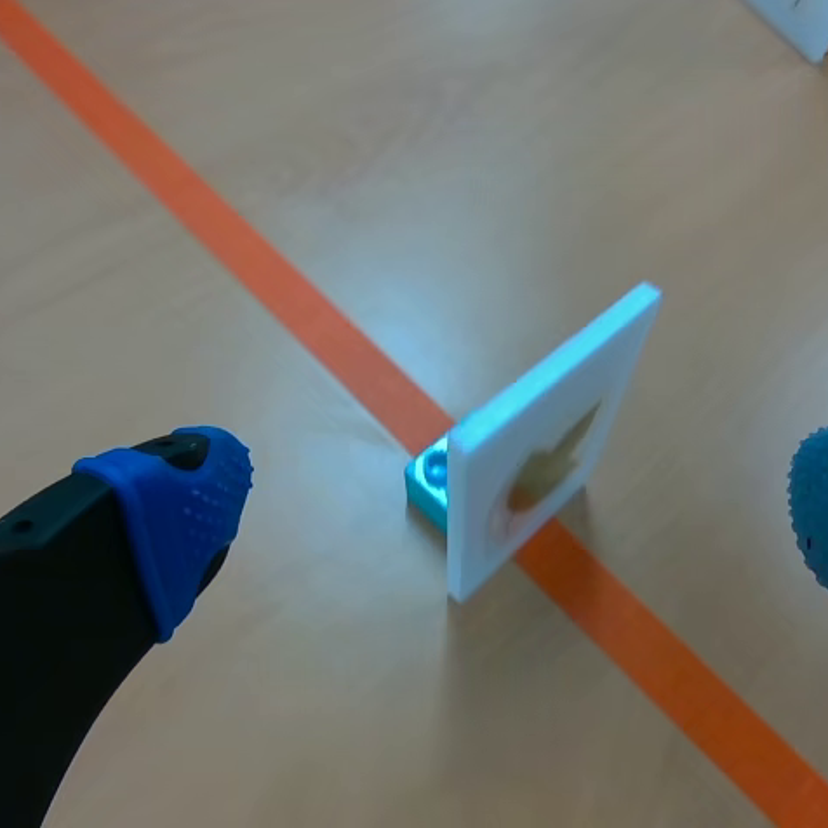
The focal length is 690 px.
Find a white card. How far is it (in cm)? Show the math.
Location: (524, 453)
Edges: (447, 527), (653, 321)
Size in the image = sqrt((653 - 447)^2 + (527 - 321)^2) = 291 px
Actual size: about 7.0 cm
Depth = focal length * actual size / size in the image = 690 * 7.0 / 291 = 16.6 cm
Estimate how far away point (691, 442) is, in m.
0.235
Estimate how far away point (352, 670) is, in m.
0.195
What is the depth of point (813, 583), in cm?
21.5
